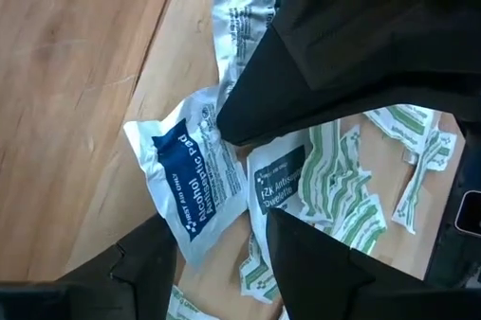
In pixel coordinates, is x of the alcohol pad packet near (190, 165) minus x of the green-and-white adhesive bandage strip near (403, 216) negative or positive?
negative
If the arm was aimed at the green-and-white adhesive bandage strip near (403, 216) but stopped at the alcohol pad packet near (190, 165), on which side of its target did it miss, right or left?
left
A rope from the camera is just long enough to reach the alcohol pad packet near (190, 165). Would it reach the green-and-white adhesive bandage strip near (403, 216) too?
no
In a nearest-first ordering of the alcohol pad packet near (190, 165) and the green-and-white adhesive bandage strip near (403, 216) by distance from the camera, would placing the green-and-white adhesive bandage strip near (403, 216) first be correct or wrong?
wrong
